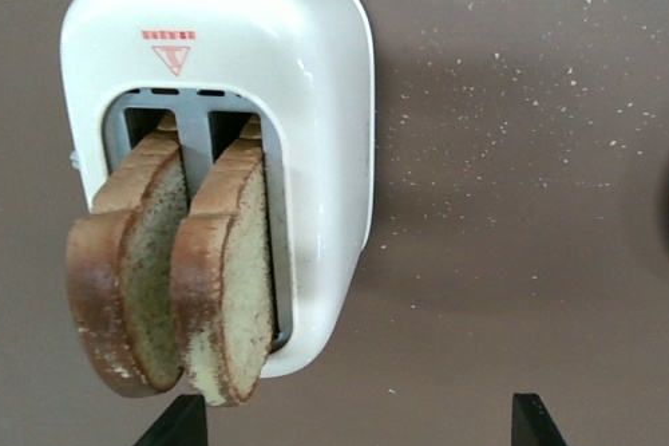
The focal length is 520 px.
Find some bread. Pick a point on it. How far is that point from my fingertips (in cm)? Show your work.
Where the fingertips would meet: at (361, 405), depth ≈ 16.4 cm
Bread: at (119, 247), depth ≈ 19.8 cm
Ahead = object depth - fingertip depth = 19.8 - 16.4 = 3.4 cm
Right of the fingertips ≈ -9.5 cm
Down from the fingertips ≈ -4.8 cm
Distance = √(ahead² + right² + down²) = √(3.4² + (-9.5)² + (-4.8)²) = 11.2 cm
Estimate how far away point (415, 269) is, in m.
0.447
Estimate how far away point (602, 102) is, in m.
0.378
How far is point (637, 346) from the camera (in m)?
0.460
